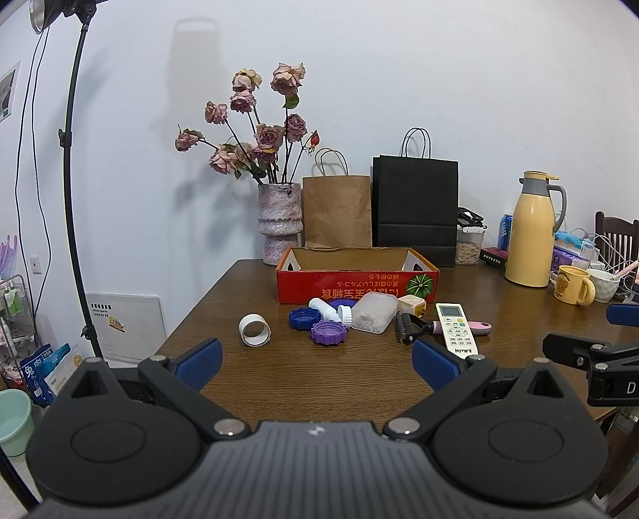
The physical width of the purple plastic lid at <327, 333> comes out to 53 mm.
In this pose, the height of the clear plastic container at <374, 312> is 43 mm.
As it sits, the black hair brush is 24 mm tall.
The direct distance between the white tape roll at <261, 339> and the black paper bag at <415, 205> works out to 609 mm.
